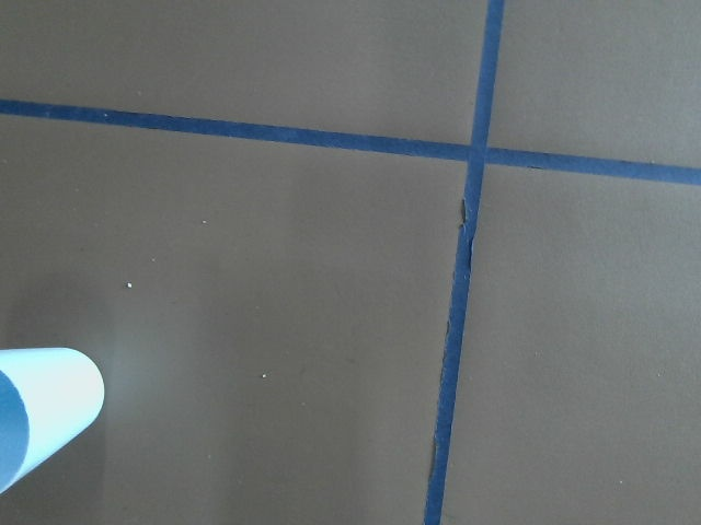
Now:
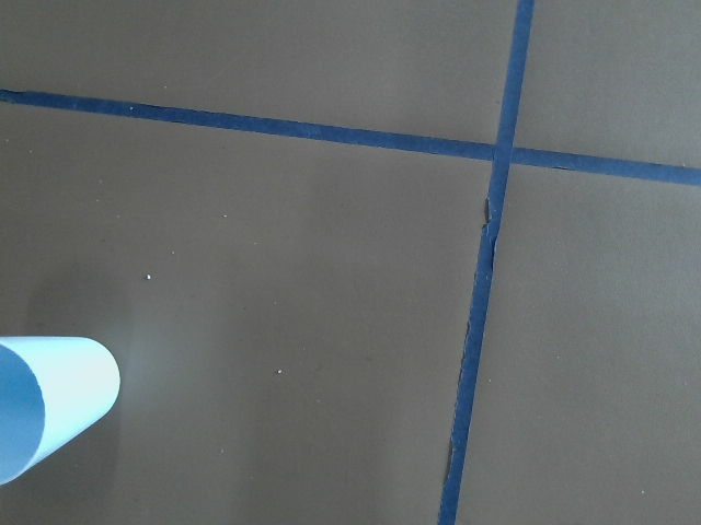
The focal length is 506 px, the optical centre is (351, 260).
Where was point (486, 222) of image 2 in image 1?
[463, 222]
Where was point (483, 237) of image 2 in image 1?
[460, 237]
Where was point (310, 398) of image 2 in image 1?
[294, 401]
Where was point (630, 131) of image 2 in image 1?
[600, 130]
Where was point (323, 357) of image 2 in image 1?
[306, 359]
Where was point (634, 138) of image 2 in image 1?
[605, 136]
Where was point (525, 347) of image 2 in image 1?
[503, 343]
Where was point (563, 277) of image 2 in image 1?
[539, 274]
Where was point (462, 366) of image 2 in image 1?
[443, 365]
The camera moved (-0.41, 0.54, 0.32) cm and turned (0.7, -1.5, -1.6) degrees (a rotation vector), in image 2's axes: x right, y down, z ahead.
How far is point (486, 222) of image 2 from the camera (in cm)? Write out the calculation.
Same point in image 1: (463, 222)
Lens distortion: small
With the camera's turn undone = (463, 222) rotated by (-0.7, 1.5, 1.6) degrees = (478, 231)
Disparity in y = 231 - 222 = 9 px, too small to triangulate
Estimated depth ≈ 31.3 cm
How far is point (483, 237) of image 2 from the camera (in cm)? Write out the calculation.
Same point in image 1: (460, 237)
Lens distortion: small
With the camera's turn undone = (460, 237) rotated by (-0.7, 1.5, 1.6) degrees = (474, 246)
Disparity in x = 474 - 483 = -9 px, too small to triangulate
Estimated depth ≈ 31.3 cm
